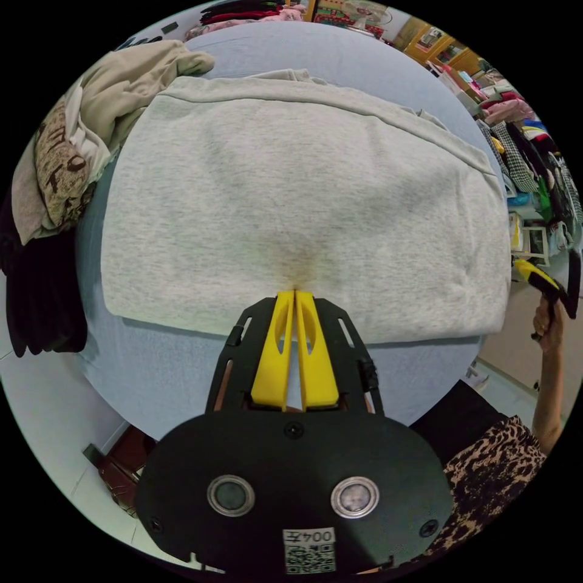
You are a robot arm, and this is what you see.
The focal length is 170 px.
[request] What's the camera depth reading for the point at (139, 277)?
[reply] Estimated at 0.131 m.
[request] Depth to the point at (412, 325), please.
[reply] It's 0.159 m away.
[request] From the camera, how far is the point at (278, 407)?
[reply] Roughly 0.059 m.
[request] Work out whether the point at (152, 365) or the point at (195, 244) is the more distant one.
[reply] The point at (152, 365) sits farther back.
[request] Less than 0.044 m between the lens and the point at (252, 363)?
[reply] Nope.
[request] How far away does the point at (290, 194) sit from the point where this was shot?
[reply] 0.133 m from the camera.
